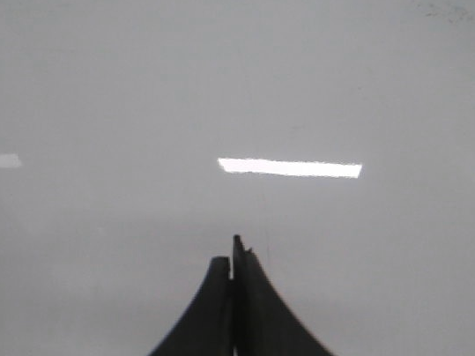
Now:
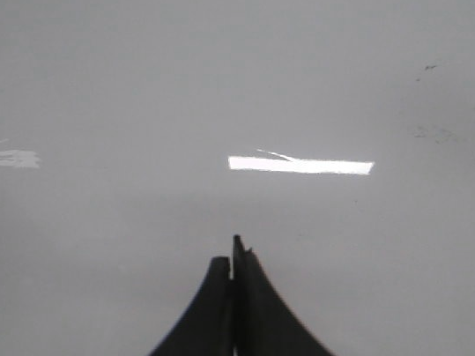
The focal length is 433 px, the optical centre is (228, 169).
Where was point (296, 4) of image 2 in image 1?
out of view
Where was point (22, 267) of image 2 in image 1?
out of view
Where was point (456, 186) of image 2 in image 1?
[473, 69]
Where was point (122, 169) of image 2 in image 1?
[90, 52]
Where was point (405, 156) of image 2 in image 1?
[415, 36]
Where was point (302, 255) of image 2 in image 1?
[298, 149]
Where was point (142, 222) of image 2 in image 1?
[112, 112]
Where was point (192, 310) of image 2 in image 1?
on the gripper
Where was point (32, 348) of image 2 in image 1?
out of view
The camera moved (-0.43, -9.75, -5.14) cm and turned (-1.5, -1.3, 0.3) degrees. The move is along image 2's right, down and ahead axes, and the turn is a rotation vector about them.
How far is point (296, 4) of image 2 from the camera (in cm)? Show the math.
In image 1: out of view, so can't triangulate
Estimated depth ≈ 38.5 cm
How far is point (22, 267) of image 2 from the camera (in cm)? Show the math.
In image 1: out of view, so can't triangulate
Estimated depth ≈ 38.6 cm
